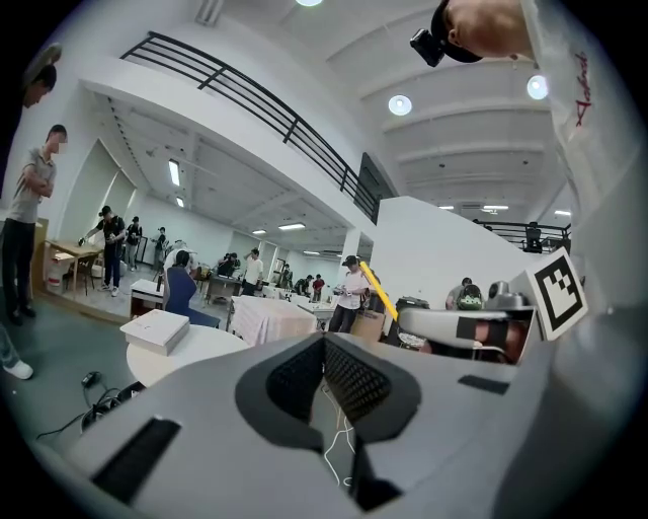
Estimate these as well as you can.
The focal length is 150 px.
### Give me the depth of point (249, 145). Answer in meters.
About 1.575 m.

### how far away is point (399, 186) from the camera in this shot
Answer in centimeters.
The depth is 529.9 cm.

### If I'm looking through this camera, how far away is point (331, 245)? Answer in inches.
210.0 in or so.

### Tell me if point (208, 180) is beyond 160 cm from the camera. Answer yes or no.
yes

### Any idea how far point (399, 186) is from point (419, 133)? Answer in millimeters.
approx 2071 mm

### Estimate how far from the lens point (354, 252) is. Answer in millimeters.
Somewhere near 3344 mm.

